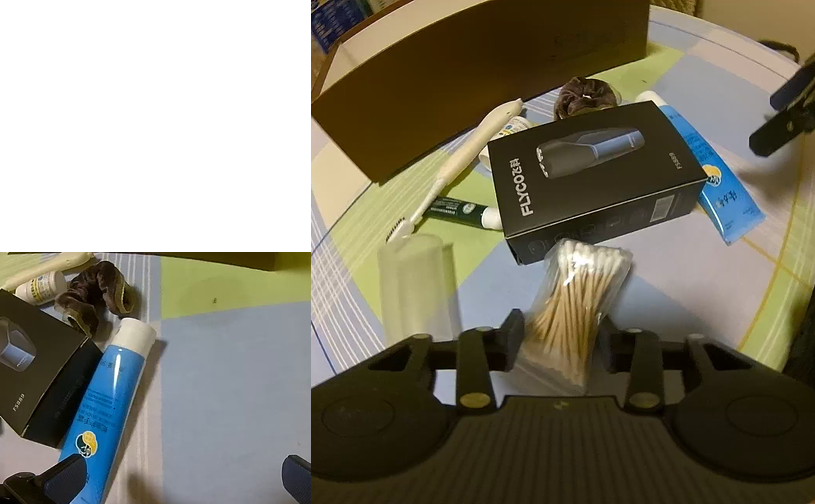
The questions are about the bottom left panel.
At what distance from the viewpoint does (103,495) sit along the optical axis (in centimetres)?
18.8

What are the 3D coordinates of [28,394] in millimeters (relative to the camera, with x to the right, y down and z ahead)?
(-84, 11, 184)

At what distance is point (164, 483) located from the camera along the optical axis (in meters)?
0.184

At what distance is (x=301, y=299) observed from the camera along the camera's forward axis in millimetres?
206

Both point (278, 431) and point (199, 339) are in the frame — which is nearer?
point (278, 431)

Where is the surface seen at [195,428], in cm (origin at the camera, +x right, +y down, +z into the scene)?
(2.6, 3.3, 19.2)

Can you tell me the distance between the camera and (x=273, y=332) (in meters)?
0.203

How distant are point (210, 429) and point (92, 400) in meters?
0.080

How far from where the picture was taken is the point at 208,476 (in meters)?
0.178

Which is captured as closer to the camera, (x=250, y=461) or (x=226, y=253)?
(x=250, y=461)

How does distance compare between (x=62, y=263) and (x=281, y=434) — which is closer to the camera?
(x=281, y=434)

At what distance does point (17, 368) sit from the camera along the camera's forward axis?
0.196 metres

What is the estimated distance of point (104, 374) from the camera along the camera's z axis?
0.651ft

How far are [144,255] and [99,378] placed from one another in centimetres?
13.6

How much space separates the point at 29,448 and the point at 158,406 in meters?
0.110

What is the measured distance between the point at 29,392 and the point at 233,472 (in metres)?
0.141

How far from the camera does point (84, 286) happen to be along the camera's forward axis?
8.95 inches

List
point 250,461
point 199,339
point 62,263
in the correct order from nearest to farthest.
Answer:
point 250,461 < point 199,339 < point 62,263

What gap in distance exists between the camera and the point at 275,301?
21.1 centimetres

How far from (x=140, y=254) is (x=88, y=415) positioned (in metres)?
0.162

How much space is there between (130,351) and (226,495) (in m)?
0.112

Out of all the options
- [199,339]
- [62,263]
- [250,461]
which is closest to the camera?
[250,461]

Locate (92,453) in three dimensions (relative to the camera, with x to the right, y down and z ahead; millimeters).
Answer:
(-42, 49, 191)
